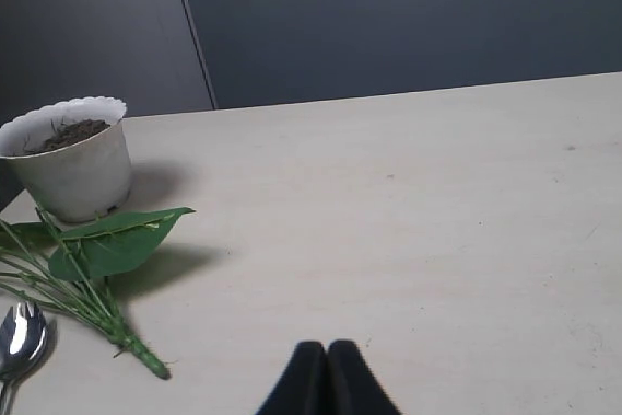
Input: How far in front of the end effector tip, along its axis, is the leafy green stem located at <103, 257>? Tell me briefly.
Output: Something like 29.6 centimetres.
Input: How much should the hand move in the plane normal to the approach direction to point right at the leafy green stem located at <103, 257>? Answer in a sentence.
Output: Move 17.3 centimetres to the left and 9.3 centimetres down.
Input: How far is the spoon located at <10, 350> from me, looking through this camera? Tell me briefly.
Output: Roughly 38.7 centimetres from the viewpoint.
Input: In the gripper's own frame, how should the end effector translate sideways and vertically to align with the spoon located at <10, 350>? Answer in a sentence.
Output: The sideways and vertical offset from the gripper's axis to the spoon located at <10, 350> is 22.2 centimetres to the left and 13.9 centimetres down.
